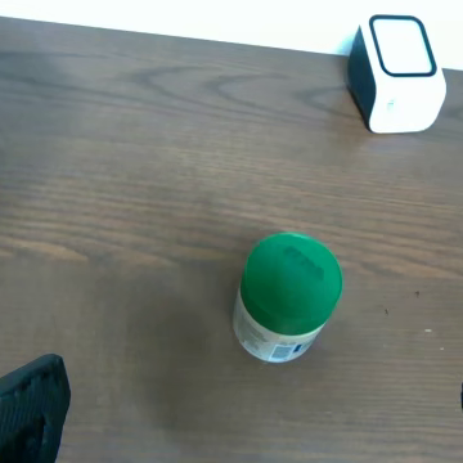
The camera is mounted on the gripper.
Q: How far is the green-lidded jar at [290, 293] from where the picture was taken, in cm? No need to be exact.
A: about 26 cm
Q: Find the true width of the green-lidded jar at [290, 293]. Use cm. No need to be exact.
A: about 6 cm
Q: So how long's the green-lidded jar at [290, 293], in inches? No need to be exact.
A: about 4 in
